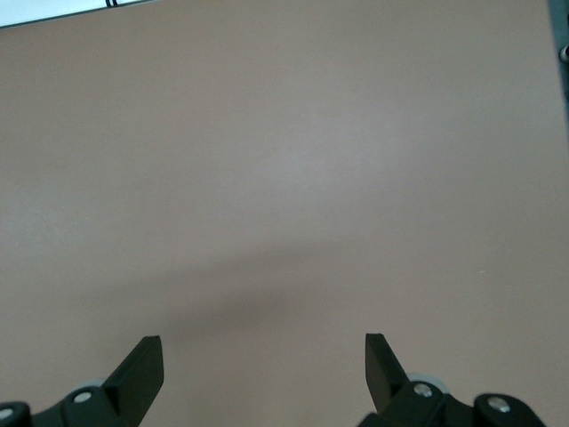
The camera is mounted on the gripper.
Tell me the distance between the camera and the spot at pixel (321,132).
[A] 15.3 inches
[B] 24.0 inches

B

What depth does the camera see the spot at pixel (380,229) at?
[A] 44.2 inches
[B] 24.3 inches

B

How far would I have to move to get from the spot at pixel (93,74) to the spot at pixel (428,259) in a straight line?
[A] 26.9 inches
[B] 13.9 inches

A

What's the depth of the spot at pixel (428,259) in this frame?
[A] 72.7 inches
[B] 42.1 inches
[C] 125.6 inches
[D] 24.4 inches

D

